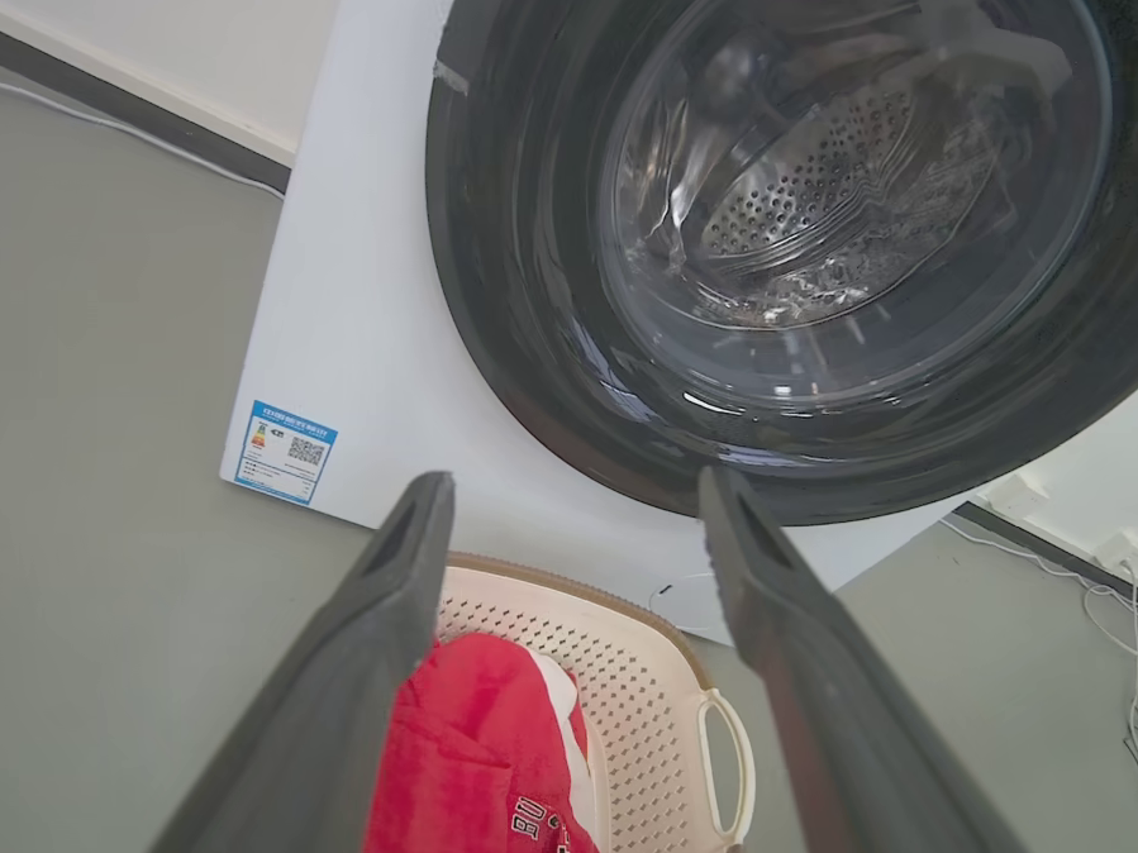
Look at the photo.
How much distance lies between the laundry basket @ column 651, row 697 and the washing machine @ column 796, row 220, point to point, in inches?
approx 16.1 in
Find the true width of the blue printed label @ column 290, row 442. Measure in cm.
Best guess: 7.0 cm.
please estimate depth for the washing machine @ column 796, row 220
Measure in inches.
It's roughly 16.7 in from the lens.
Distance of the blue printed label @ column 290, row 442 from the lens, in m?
The blue printed label @ column 290, row 442 sits about 0.542 m away.
